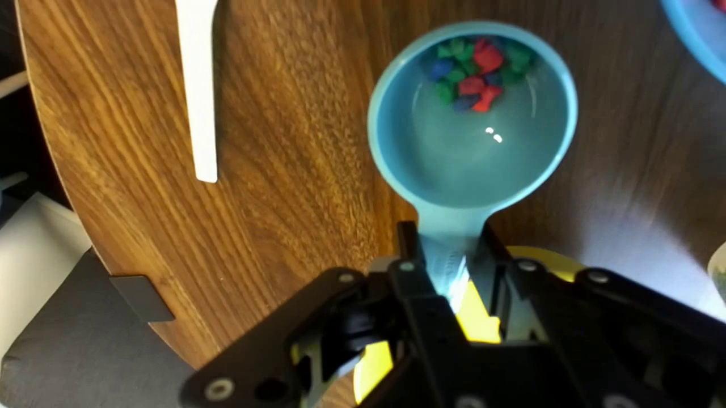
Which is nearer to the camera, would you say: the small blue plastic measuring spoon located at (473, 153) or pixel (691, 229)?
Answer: small blue plastic measuring spoon located at (473, 153)
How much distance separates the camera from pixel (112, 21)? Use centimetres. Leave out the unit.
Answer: 17.8
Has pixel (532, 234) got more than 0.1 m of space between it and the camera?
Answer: yes
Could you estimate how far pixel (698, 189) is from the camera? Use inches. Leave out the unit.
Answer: 8.7
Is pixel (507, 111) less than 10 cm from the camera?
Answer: no
